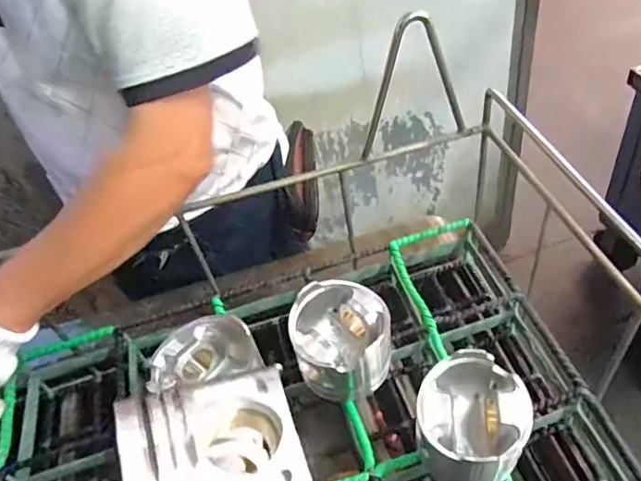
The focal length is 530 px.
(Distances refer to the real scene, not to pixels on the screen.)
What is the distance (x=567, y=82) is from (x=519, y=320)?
1.936 meters

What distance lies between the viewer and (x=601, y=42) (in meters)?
2.113

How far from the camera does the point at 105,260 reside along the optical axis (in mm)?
560

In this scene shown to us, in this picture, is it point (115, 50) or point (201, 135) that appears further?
point (201, 135)

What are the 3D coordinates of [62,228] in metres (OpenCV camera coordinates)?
(-0.238, -0.010, 0.541)

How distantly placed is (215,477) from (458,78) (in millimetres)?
1179

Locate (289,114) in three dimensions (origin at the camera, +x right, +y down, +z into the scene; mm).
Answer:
(-61, -280, 1206)

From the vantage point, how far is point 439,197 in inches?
58.85

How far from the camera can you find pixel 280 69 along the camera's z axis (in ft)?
3.632

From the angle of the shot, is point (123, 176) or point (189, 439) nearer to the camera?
point (189, 439)

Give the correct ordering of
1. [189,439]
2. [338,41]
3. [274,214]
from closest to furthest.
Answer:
[189,439] < [274,214] < [338,41]

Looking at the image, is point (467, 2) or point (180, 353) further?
point (467, 2)

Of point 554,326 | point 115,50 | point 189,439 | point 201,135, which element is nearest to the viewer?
point 189,439

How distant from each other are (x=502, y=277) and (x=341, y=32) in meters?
0.650

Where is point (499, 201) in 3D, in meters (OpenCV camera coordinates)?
(0.553, -0.122, 1.574)

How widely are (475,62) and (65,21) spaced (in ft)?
3.133

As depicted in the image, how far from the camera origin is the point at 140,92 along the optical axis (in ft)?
1.684

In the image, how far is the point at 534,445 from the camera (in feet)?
2.122

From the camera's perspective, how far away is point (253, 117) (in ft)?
2.307

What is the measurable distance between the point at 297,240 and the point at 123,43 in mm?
424

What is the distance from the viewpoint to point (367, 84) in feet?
3.993

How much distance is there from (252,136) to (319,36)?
0.464 metres

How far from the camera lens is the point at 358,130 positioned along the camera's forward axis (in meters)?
1.301
